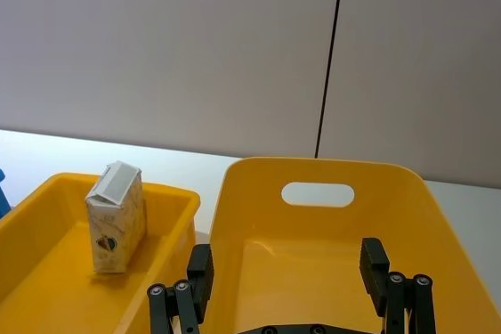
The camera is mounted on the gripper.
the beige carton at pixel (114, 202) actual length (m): 0.110
